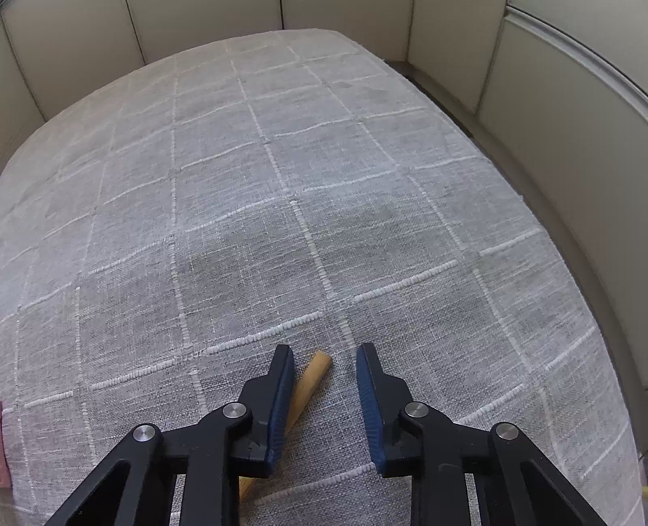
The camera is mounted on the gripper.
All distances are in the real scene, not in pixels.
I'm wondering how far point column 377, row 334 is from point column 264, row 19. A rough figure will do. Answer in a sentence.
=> That's roughly 821 millimeters.
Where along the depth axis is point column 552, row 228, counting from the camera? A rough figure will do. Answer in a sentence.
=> It's about 506 millimeters away.
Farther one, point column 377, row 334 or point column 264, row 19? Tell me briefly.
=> Point column 264, row 19, I'd say.
